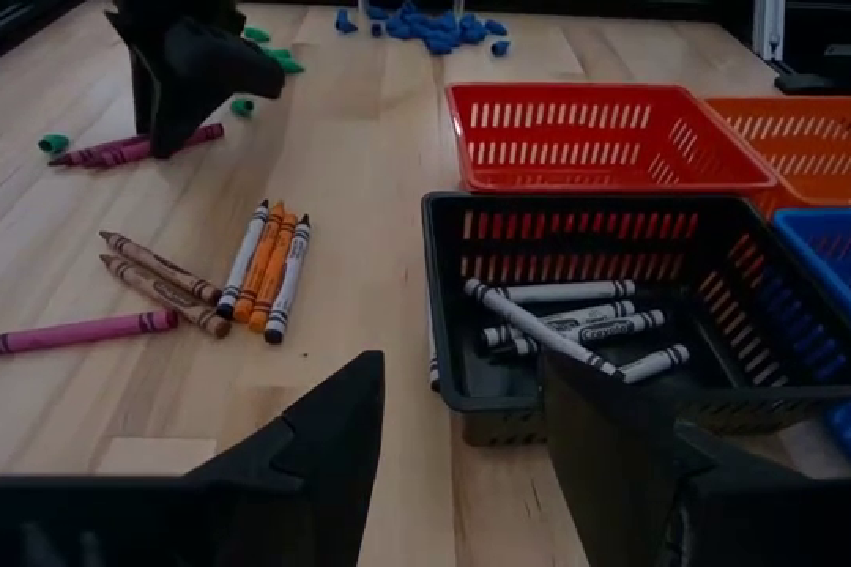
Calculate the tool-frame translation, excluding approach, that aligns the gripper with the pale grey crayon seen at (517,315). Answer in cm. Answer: The alignment correction needed for the pale grey crayon seen at (517,315) in the gripper frame is 3.2 centimeters right and 3.6 centimeters down.
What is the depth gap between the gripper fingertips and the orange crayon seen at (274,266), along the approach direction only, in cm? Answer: The orange crayon seen at (274,266): 15.4 centimeters.
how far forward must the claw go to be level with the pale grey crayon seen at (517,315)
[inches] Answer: Something like 4.6 inches.
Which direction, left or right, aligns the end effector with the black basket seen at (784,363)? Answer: Pretty sure it's right.
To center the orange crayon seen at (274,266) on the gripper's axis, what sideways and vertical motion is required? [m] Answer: In the end effector's frame, pointing the fingers straight at the orange crayon seen at (274,266) calls for a shift of 0.088 meters left and 0.024 meters down.
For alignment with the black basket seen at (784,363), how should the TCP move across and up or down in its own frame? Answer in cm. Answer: The sideways and vertical offset from the gripper's axis to the black basket seen at (784,363) is 13.9 centimeters right and 4.5 centimeters down.
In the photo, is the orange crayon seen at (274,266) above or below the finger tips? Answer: The orange crayon seen at (274,266) appears above the finger tips in the photo.
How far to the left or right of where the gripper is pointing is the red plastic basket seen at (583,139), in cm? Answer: My estimate is 9.3 centimeters right.
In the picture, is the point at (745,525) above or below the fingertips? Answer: In the picture, the point at (745,525) is below the fingertips.
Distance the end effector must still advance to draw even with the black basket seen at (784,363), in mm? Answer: That'd be 90 millimeters.
